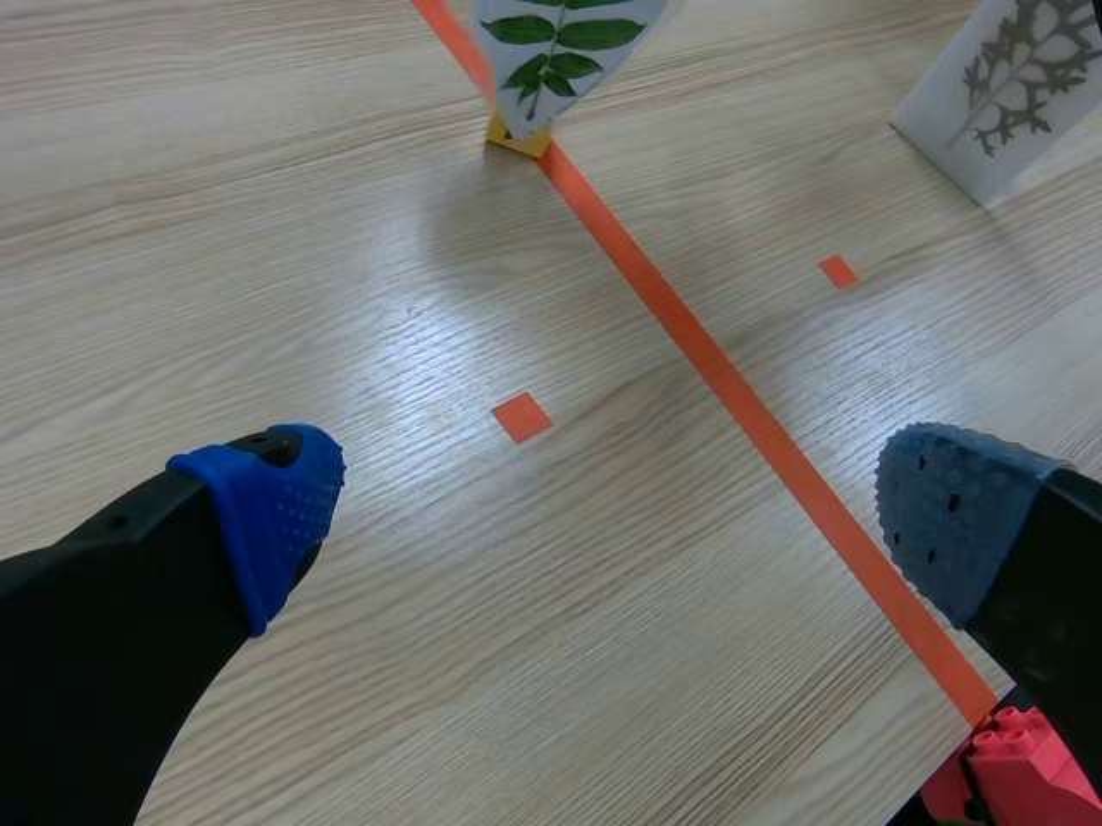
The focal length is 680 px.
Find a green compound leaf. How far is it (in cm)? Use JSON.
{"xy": [522, 30], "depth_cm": 29.2}
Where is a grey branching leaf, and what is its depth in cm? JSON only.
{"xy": [1011, 52], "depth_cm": 39.0}
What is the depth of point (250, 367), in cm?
28.3
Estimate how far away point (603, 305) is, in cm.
33.5
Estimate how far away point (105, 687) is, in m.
0.07
